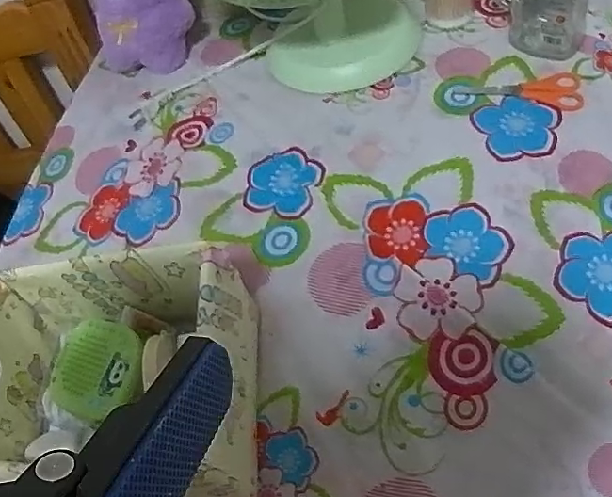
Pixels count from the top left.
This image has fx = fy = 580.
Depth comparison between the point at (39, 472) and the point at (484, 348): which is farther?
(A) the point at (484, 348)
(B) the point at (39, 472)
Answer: (A)
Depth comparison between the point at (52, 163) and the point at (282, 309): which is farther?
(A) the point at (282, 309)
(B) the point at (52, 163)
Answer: (B)
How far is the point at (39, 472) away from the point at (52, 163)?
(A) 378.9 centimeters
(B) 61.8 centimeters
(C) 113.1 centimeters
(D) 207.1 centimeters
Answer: (B)
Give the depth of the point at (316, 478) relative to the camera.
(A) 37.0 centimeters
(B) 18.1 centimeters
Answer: (A)
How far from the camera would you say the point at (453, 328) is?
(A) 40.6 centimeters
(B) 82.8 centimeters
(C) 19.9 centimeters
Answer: (A)
